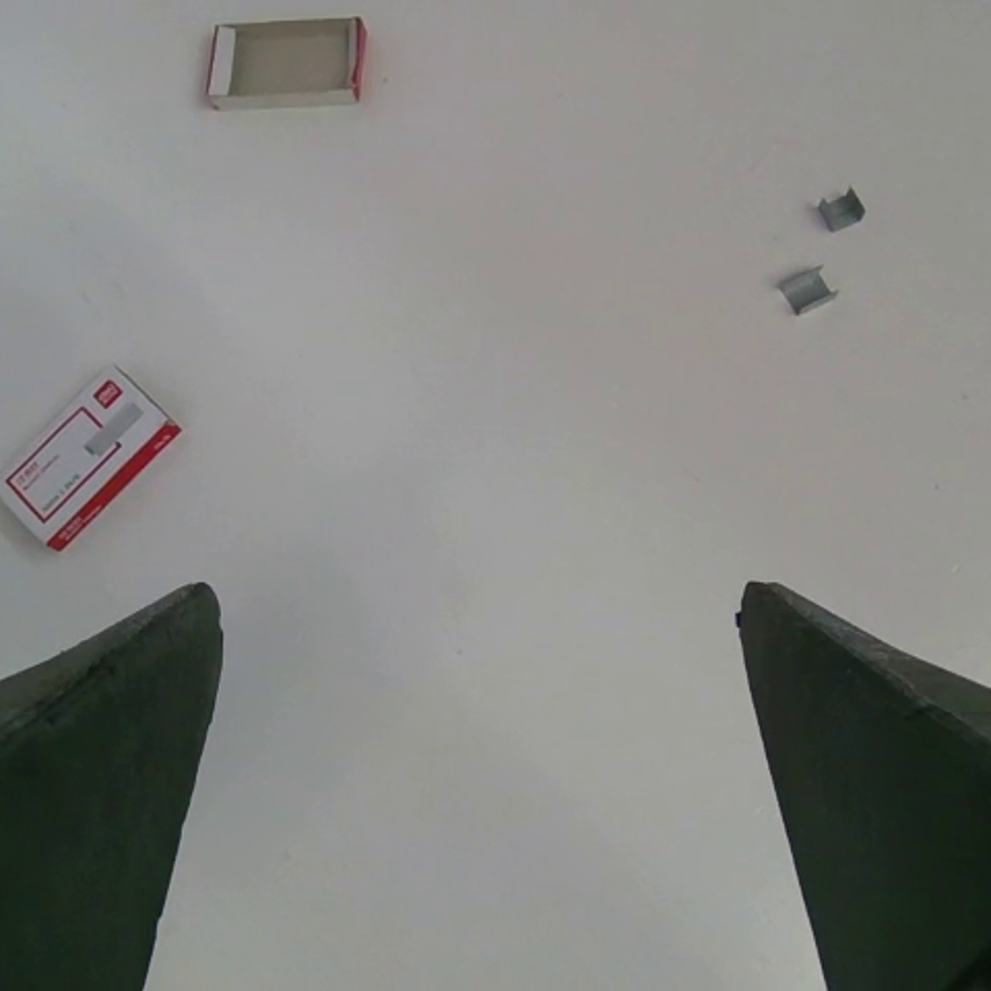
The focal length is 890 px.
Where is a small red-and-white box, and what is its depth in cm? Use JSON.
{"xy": [110, 432], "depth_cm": 35.3}
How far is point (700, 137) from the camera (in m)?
0.37
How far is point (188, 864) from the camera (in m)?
0.32
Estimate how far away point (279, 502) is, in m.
0.35
